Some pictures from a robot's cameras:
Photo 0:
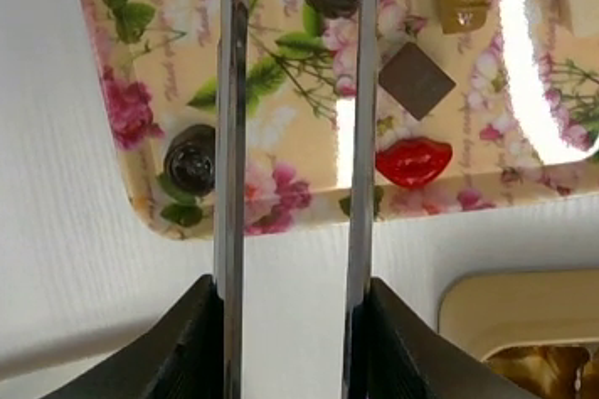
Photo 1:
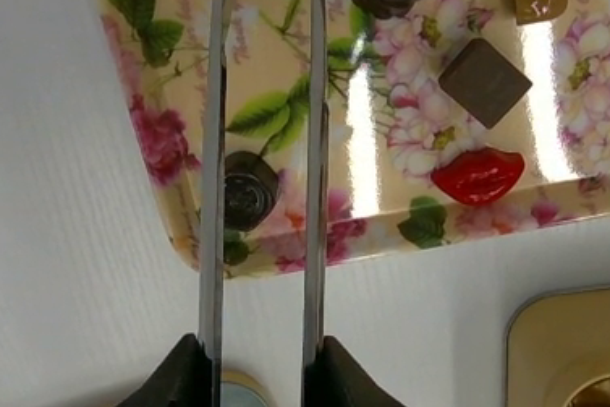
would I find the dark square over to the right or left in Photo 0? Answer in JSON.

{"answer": "right"}

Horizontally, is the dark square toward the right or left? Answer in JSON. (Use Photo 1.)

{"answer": "right"}

